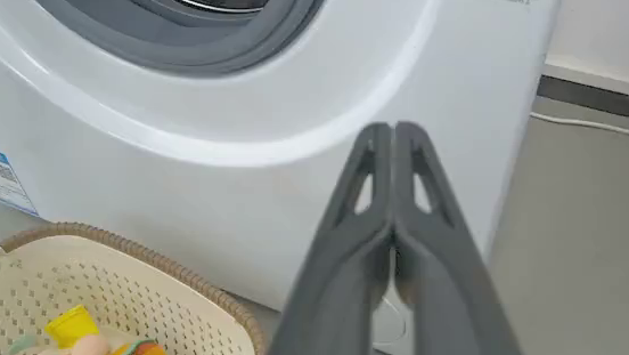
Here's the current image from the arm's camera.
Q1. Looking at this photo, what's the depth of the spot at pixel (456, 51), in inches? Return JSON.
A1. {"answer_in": 12.3}

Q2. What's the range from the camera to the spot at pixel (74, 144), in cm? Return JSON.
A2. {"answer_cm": 57.4}

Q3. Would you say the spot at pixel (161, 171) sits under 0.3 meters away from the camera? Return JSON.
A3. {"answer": false}

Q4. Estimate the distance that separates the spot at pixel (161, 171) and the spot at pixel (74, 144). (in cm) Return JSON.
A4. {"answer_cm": 10.3}

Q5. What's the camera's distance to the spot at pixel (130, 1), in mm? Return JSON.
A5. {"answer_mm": 510}

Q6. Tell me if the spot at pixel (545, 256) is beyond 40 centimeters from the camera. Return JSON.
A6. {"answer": true}

